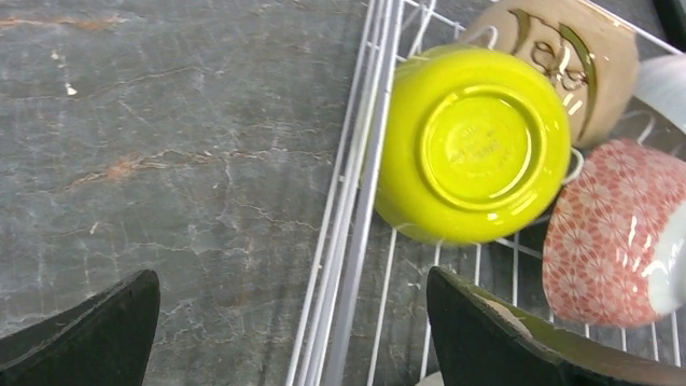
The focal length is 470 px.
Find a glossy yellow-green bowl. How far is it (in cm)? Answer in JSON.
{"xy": [478, 140], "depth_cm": 21.6}
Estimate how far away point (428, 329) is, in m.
0.288
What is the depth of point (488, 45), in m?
0.265
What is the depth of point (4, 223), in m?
0.232
